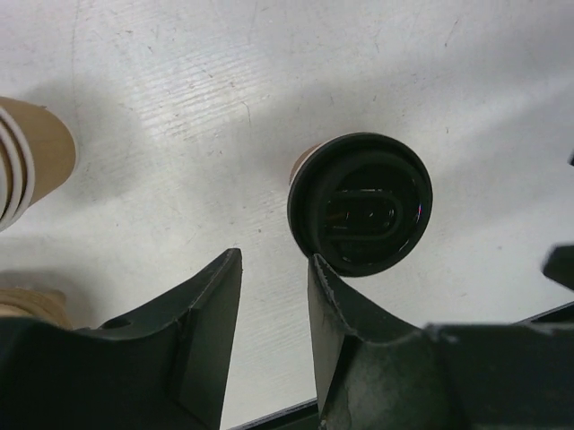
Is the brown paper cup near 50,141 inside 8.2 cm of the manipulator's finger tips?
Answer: no
